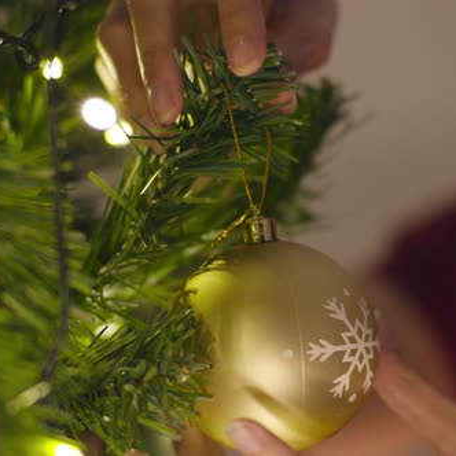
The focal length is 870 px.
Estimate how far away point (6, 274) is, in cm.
27.2
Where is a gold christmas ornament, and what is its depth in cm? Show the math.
Pixel: (282, 338)
Edges: (249, 223), (312, 442)
Apparent size = sqrt((312 - 249)^2 + (442 - 223)^2) = 228 px
Physical size ≈ 7.7 cm
Depth = focal length * physical size / apparent size = 870 * 7.7 / 228 = 29.4 cm
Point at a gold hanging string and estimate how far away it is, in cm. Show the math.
Pixel: (243, 173)
Edges: (225, 85), (245, 220)
Apparent size = sqrt((245 - 225)^2 + (220 - 85)^2) = 136 px
Physical size ≈ 5.0 cm
Depth = focal length * physical size / apparent size = 870 * 5.0 / 136 = 32.0 cm
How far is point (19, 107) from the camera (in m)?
0.342
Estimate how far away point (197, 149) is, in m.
0.298
